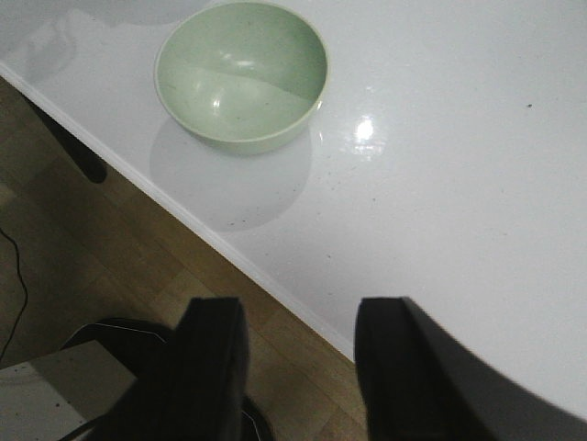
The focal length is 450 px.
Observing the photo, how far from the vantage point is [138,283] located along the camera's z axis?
3.725 feet

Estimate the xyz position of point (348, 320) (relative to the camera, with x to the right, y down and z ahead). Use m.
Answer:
(0.043, 0.081, 0.333)

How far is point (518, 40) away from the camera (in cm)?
43.2

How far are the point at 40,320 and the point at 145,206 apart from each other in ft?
1.205

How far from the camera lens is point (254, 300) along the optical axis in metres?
1.119

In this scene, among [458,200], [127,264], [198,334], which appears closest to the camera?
[198,334]

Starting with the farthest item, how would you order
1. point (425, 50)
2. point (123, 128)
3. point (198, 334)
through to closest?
point (425, 50) > point (123, 128) > point (198, 334)

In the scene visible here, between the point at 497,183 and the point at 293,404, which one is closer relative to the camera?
the point at 497,183

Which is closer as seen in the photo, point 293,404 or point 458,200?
point 458,200

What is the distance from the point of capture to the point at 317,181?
0.375 metres

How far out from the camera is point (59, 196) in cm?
122.5

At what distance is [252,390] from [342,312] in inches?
31.34

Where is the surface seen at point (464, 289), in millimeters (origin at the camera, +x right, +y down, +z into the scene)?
(131, 60, 341)

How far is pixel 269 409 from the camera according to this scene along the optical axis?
1029 mm

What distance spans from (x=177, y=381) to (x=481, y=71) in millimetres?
421

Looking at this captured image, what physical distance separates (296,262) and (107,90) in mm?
234

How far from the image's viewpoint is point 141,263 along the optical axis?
1154 millimetres

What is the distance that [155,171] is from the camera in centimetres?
38.1

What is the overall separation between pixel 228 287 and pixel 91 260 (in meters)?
0.360

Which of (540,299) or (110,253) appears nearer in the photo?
(540,299)

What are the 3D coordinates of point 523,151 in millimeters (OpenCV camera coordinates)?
(197, -50, 386)

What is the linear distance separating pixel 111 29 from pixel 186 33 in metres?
0.116

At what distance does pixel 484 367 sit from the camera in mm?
82
